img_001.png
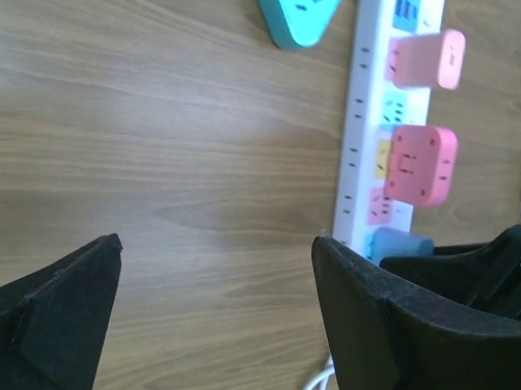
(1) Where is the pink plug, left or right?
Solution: Right
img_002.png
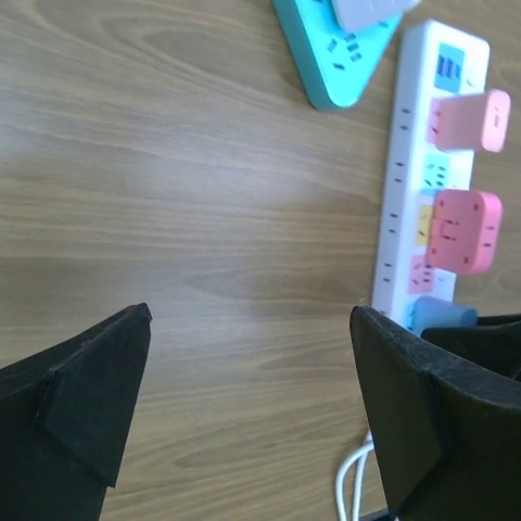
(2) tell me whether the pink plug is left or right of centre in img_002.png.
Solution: Right
